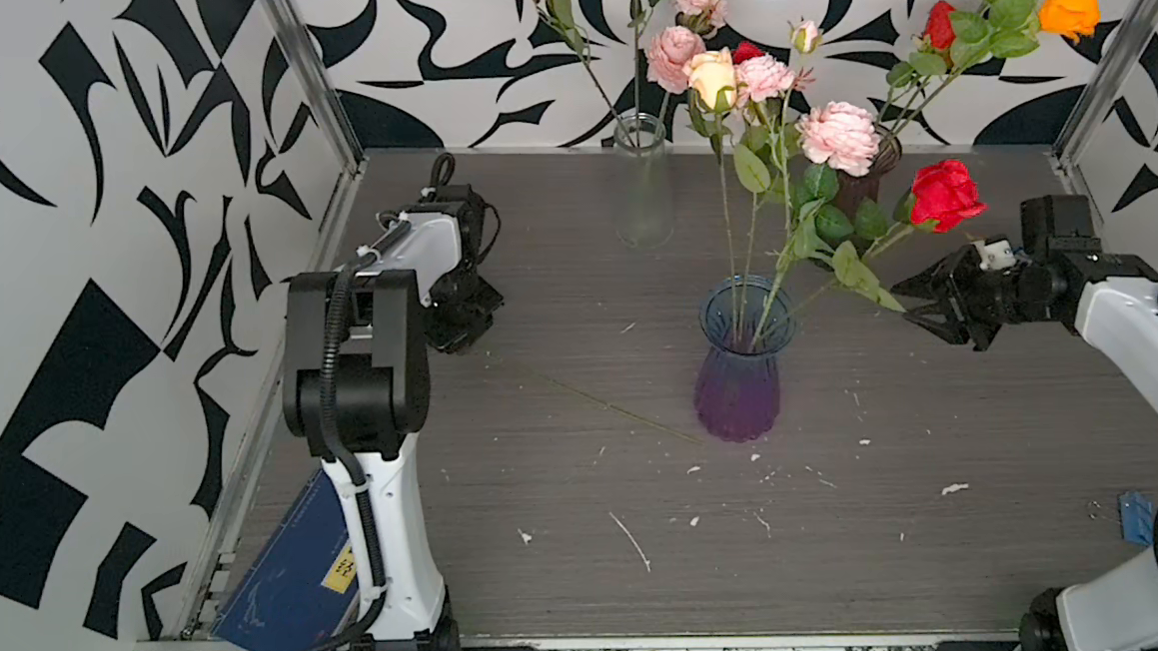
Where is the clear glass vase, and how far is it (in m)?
(642, 173), 1.047 m
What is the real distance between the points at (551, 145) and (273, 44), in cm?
43.0
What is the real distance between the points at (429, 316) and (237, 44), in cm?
44.0
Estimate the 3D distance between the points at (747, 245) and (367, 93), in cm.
73.0
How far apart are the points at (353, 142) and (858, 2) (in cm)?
84.0
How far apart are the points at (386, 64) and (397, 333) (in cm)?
72.3
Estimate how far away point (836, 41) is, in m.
1.14
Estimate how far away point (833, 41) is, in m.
1.14
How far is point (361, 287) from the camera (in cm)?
60.1
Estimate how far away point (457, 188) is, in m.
0.90
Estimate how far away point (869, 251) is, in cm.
69.6
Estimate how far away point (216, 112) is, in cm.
94.1
